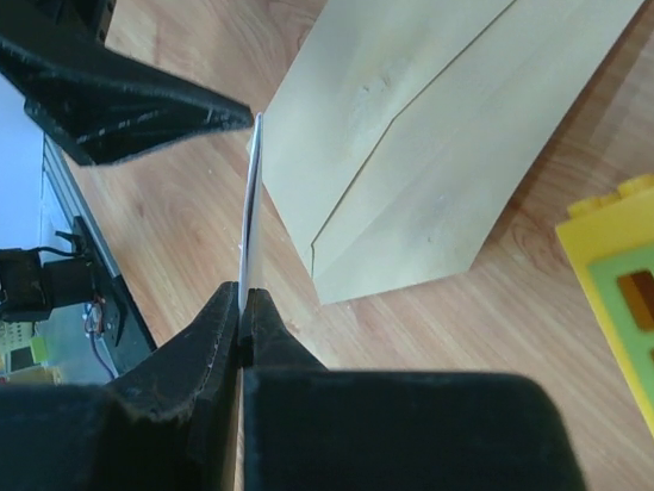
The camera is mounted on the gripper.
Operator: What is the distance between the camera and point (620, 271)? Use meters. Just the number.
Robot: 0.162
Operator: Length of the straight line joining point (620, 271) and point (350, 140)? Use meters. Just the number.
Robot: 0.154
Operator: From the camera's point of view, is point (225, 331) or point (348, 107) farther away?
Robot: point (348, 107)
